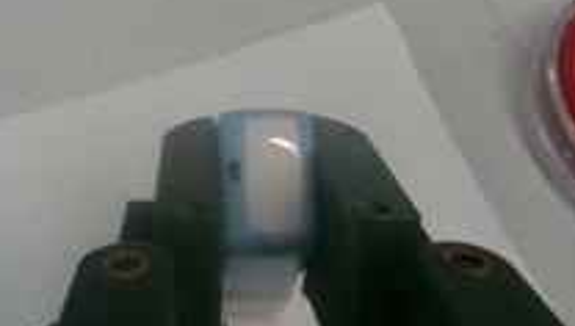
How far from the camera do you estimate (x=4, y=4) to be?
151mm

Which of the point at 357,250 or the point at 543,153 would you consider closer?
the point at 357,250

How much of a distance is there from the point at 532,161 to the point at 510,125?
1.1 cm

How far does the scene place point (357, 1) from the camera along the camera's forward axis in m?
0.18

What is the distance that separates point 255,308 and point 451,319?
7.1cm

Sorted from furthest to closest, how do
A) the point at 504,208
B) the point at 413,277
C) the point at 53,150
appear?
the point at 504,208 > the point at 53,150 > the point at 413,277

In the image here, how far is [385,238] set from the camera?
0.253ft

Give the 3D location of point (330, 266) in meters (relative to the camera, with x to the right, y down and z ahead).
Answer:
(0.005, 0.014, 0.084)

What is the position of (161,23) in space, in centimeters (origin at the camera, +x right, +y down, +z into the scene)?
(-3.5, -3.8, 16.0)

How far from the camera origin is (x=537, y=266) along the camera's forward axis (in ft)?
0.51

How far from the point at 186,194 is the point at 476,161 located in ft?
0.35

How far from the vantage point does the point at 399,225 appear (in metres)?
0.08

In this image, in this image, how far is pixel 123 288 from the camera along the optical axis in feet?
0.21

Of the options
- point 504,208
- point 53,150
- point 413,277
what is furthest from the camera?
point 504,208

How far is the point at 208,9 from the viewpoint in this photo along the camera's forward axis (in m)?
0.17

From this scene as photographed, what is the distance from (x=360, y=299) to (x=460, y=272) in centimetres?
1.3

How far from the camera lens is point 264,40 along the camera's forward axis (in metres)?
0.16

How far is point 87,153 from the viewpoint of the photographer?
0.14 m

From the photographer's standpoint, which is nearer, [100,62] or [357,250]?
[357,250]

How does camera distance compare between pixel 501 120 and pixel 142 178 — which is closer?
pixel 142 178

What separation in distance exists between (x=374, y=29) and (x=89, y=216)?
0.304ft

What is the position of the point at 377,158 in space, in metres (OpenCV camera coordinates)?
(0.013, -0.001, 0.091)

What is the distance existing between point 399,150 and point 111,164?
0.07m
